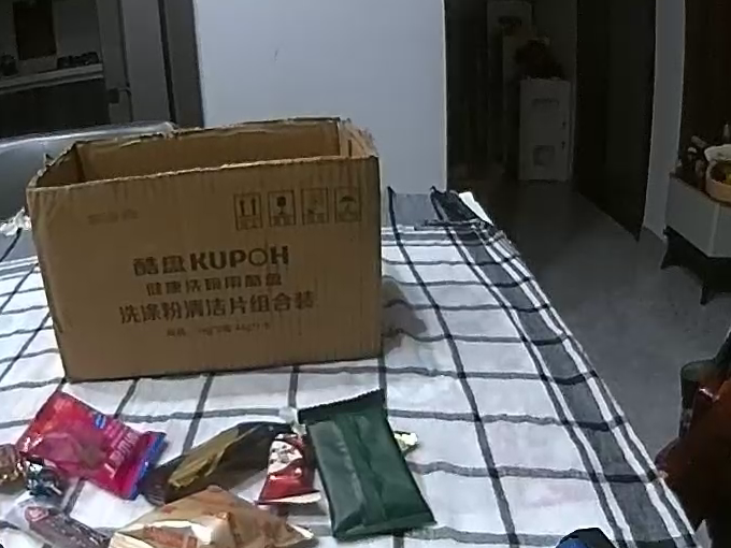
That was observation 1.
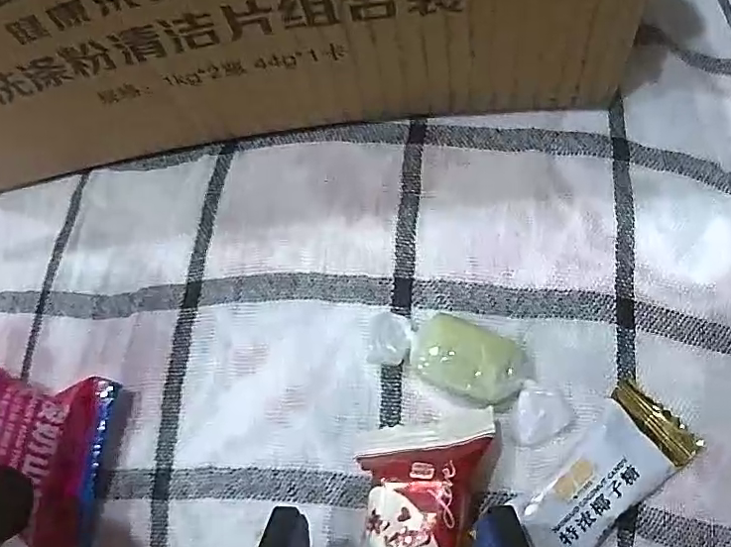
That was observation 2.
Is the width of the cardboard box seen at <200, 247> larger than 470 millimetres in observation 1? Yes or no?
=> No.
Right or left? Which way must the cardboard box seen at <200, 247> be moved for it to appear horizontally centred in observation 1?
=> Right.
